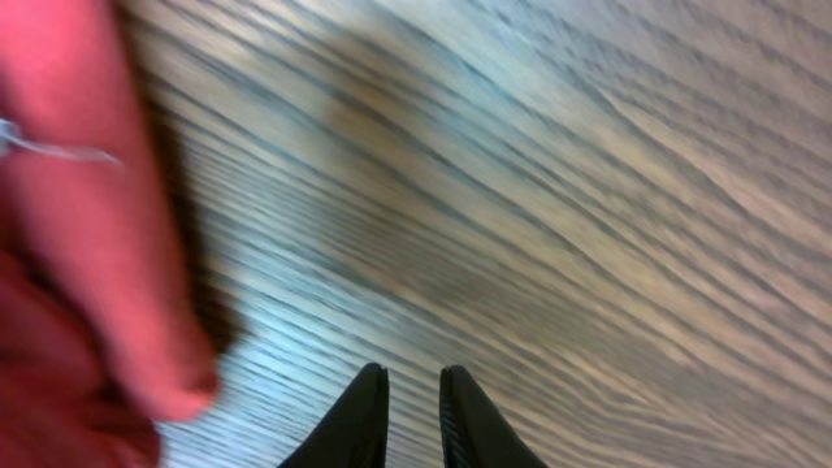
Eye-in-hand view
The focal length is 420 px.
### Say how the jaws should travel, in their own frame, to arrive at the red cloth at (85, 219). (in inches) A rough figure will do. Count right and up and forward as positive.
[-3, 1, 1]

